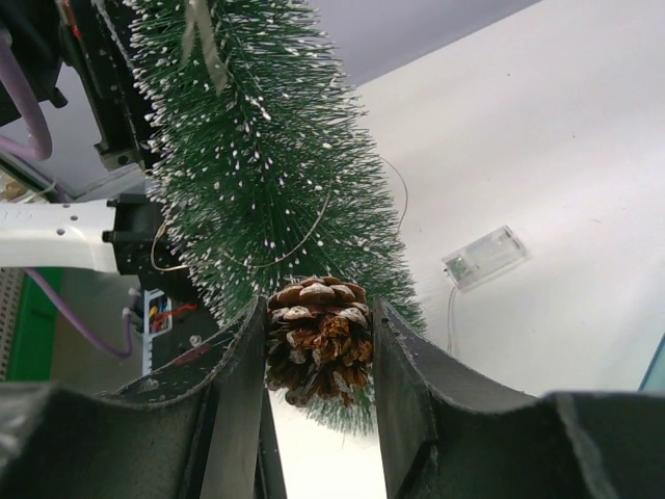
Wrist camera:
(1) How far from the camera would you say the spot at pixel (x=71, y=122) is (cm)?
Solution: The depth is 64.6 cm.
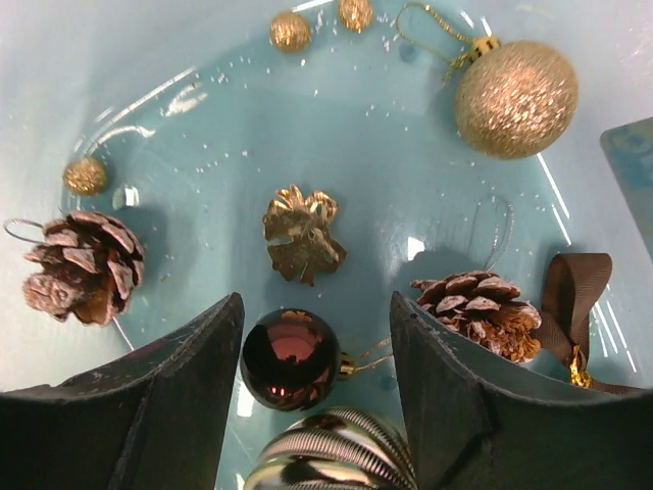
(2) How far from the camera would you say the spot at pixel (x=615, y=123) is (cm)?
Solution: The depth is 14.8 cm.
